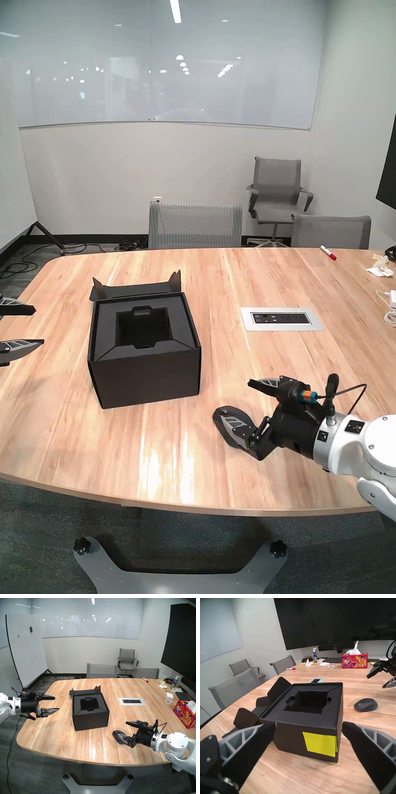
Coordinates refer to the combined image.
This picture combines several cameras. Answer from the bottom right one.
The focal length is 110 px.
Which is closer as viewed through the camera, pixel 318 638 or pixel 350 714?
pixel 350 714

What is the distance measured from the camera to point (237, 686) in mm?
956

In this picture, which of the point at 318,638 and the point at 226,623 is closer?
the point at 318,638

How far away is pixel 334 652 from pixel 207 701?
2588 millimetres

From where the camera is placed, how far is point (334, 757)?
243 mm

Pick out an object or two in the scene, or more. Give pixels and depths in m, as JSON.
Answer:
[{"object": "yellow-green sticky note", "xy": [320, 745], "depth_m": 0.245}]

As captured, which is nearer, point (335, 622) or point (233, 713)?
point (233, 713)

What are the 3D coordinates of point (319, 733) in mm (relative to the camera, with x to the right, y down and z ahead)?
(46, 83, 226)

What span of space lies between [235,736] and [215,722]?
0.761 m

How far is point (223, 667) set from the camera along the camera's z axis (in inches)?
85.49

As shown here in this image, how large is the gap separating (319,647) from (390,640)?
2.794 feet

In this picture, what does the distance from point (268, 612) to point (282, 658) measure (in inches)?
31.79

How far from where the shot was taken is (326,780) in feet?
0.799

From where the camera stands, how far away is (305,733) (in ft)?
0.806

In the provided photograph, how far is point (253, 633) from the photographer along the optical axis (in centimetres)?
203.4

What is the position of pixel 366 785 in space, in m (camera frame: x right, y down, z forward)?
(0.167, 0.225, 0.199)

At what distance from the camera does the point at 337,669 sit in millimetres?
962

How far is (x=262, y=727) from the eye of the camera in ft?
0.310
